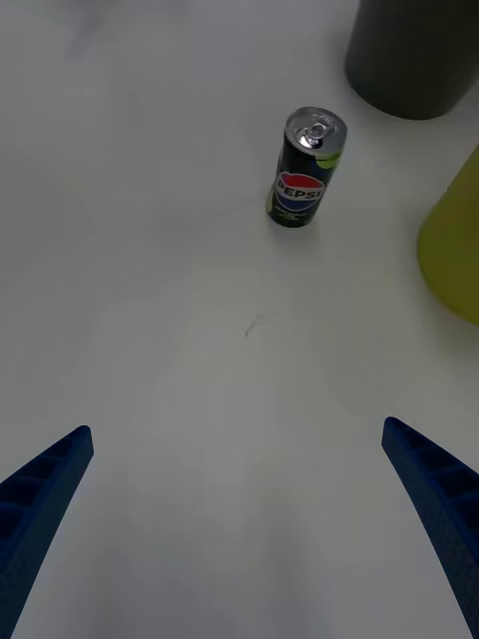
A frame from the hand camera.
What's the minimum gripper opening that fits around the can? A rough figure will do.
Answer: ~5 cm
Work out how far the can is from the camera's viewpoint. A rough figure will do.
Answer: ~31 cm
Tell me how long the can is, end to end. A rough figure will do.
Answer: ~11 cm
